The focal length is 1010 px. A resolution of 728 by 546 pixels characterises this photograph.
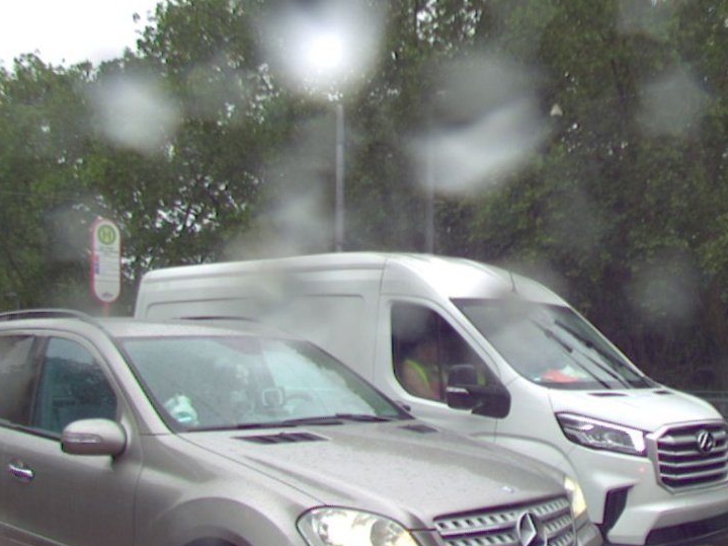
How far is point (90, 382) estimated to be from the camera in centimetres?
433

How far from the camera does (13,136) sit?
5348cm

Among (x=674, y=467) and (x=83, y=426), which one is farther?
(x=674, y=467)

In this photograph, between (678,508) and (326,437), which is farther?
(678,508)

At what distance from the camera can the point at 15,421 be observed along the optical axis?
16.1ft

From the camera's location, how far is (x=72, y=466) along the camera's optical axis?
4.50 metres

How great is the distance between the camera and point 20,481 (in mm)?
4840

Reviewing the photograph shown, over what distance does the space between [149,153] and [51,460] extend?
4295 centimetres

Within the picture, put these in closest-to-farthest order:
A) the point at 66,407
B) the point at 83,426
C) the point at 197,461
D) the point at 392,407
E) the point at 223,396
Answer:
the point at 197,461, the point at 83,426, the point at 66,407, the point at 392,407, the point at 223,396

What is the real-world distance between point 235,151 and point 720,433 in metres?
45.1

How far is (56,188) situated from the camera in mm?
52242

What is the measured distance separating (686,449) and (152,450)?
12.7ft

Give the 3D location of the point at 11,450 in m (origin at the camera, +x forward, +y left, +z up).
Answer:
(4.97, 1.69, -0.84)

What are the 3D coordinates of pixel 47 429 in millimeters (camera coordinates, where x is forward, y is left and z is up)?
(4680, 1429, -696)

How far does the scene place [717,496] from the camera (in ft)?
21.8

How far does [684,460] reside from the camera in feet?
21.1

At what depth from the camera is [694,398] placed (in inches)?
288

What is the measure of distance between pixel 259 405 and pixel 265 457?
1035 mm

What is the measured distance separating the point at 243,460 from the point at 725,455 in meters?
4.11

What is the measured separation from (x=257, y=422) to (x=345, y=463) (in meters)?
0.81

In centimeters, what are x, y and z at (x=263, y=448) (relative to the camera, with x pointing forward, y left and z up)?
(405, 39, -69)

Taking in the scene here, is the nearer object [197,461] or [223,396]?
[197,461]

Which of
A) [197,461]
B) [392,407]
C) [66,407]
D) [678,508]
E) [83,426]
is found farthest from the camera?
[678,508]
